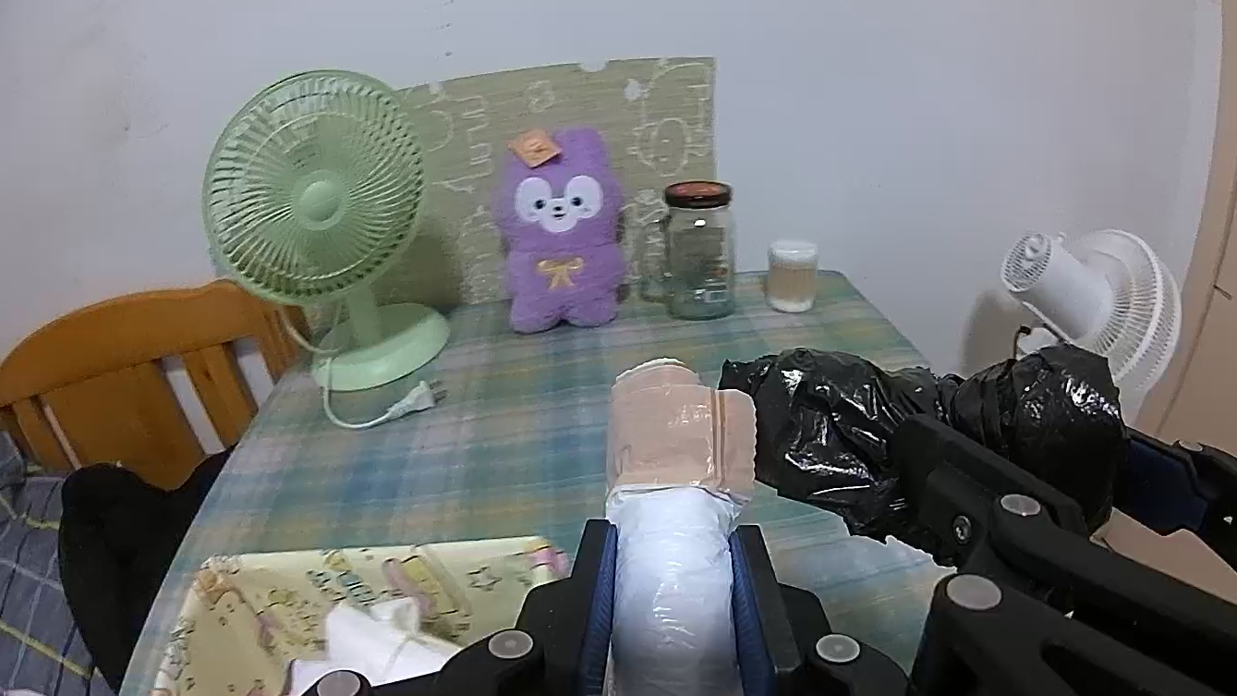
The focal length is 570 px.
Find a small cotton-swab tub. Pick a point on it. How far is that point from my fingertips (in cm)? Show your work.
Where the fingertips would meet: pixel (666, 539), depth: about 13.1 cm
Small cotton-swab tub: pixel (793, 277), depth: about 60.3 cm
Forward = object depth - fingertip depth = 60.3 - 13.1 = 47.2 cm
Right of the fingertips: about 13.8 cm
Down from the fingertips: about -15.9 cm
Distance = sqrt(forward^2 + right^2 + down^2) = sqrt(47.2^2 + 13.8^2 + (-15.9)^2) = 51.7 cm
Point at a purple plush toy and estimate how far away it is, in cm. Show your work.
Position in the image: (563, 245)
Opposite edges: (502, 236), (621, 222)
Apparent span = sqrt((621 - 502)^2 + (236 - 222)^2) = 120 px
Actual span: about 12.9 cm
Distance = focal length * actual span / apparent span = 570 * 12.9 / 120 = 61.3 cm
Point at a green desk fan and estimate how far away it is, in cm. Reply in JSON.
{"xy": [328, 226], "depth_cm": 40.4}
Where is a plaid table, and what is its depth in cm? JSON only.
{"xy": [494, 430], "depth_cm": 46.4}
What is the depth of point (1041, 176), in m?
0.700
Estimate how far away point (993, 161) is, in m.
0.680
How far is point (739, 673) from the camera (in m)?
0.096
